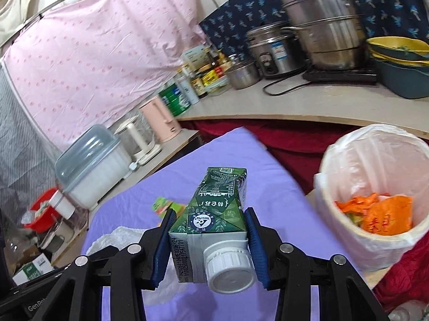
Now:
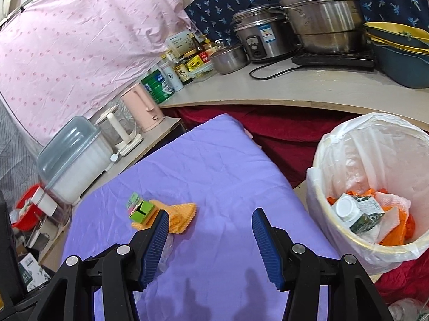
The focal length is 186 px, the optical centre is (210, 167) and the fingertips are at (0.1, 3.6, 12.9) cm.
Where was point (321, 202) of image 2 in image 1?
[328, 202]
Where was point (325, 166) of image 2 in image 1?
[330, 173]
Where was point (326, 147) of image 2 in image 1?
[331, 156]
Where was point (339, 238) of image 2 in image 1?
[344, 233]
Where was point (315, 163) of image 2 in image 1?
[322, 170]
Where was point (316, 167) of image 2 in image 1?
[323, 172]
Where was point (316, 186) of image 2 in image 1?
[322, 189]
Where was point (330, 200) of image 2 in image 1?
[336, 203]
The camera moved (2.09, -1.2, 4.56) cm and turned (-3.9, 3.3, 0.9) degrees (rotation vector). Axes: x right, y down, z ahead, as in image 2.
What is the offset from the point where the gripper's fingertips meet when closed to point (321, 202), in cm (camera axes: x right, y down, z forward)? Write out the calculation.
Same point in image 1: (328, 202)
Lens distortion: too large to triangulate
Estimated depth ≈ 19.9 cm
Right of the camera ≈ 13.9 cm
Down from the camera ≈ 4.3 cm
Offset = (right, down, depth) - fingertips = (13.9, 4.3, 19.9) - (0.1, 3.6, 12.9) = (13.8, 0.7, 7.0) cm
Between the fingers? no
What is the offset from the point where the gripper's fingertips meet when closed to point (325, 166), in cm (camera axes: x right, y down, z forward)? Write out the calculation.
Same point in image 1: (330, 173)
Lens distortion: too large to triangulate
Estimated depth ≈ 25.6 cm
Right of the camera ≈ 18.3 cm
Down from the camera ≈ -0.2 cm
Offset = (right, down, depth) - fingertips = (18.3, -0.2, 25.6) - (0.1, 3.6, 12.9) = (18.2, -3.8, 12.7) cm
Between the fingers? no
